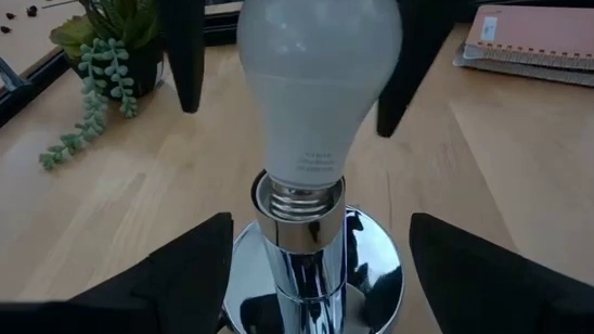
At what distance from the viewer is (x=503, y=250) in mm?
78

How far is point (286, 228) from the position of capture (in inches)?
5.24

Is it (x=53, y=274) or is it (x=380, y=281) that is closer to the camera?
(x=380, y=281)

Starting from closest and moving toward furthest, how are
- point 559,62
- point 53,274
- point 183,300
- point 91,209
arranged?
point 183,300, point 53,274, point 91,209, point 559,62

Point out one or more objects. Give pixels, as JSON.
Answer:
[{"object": "white pear-shaped lightbulb", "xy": [319, 77]}, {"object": "chrome socket", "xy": [302, 284]}]

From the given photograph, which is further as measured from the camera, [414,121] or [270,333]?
[414,121]

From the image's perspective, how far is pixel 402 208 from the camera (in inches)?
9.25

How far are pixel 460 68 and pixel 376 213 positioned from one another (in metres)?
0.215

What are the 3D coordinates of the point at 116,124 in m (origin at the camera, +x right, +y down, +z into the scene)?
(-0.187, -0.044, 0.358)

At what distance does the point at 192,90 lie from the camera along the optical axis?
130mm

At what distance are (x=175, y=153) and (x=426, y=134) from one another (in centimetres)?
21.5

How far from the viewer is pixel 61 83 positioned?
1.463ft

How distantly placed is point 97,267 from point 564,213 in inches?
11.75

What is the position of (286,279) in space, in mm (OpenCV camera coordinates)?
(-5, 49, 154)

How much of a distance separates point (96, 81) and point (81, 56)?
2.9 cm

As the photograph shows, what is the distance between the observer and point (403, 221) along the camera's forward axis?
8.95 inches

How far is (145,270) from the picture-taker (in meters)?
0.068

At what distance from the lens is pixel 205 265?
8.0 cm
